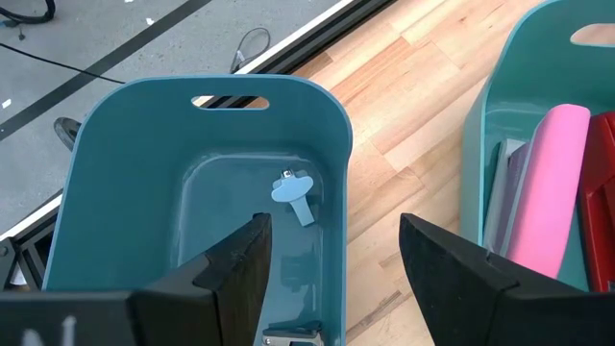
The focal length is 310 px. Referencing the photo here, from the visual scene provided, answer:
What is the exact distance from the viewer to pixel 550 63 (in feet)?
0.840

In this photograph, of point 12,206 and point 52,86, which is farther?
point 52,86

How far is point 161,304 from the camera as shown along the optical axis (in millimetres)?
41

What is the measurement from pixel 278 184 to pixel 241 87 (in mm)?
91

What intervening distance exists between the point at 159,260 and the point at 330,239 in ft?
0.519

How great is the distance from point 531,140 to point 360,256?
170 mm

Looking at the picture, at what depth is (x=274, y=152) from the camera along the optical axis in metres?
0.312

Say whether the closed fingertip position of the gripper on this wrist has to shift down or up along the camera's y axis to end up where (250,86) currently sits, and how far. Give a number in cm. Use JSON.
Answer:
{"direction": "up", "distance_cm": 8.1}

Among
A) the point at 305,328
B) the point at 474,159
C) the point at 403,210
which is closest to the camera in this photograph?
the point at 474,159

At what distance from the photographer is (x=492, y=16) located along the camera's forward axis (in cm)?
33.8

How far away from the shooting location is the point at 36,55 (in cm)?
139.6

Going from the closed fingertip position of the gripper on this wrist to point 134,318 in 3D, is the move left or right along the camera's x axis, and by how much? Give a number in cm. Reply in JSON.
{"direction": "left", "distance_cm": 3.1}

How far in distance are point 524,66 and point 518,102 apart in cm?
5.3

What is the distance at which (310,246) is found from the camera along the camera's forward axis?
0.294 metres

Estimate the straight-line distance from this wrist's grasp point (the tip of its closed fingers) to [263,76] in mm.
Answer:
136

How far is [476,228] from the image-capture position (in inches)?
8.94

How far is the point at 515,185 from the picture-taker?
0.819 feet

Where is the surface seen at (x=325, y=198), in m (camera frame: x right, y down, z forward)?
(0.015, 0.022, 0.304)

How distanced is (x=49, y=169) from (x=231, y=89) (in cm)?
146.5

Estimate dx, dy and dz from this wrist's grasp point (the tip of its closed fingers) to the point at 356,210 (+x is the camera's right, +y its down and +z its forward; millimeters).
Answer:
(35, 14, 193)

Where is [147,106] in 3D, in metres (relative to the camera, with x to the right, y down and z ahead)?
(-0.122, -0.052, 0.231)

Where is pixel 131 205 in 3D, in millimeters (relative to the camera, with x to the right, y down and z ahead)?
(-147, 24, 254)

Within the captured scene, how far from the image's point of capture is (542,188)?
221 mm

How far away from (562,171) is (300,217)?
204 mm

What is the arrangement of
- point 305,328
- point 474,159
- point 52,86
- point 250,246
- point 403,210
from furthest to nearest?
point 52,86, point 403,210, point 305,328, point 474,159, point 250,246

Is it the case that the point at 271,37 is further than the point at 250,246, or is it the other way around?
the point at 271,37

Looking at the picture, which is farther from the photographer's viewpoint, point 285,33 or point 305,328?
point 285,33
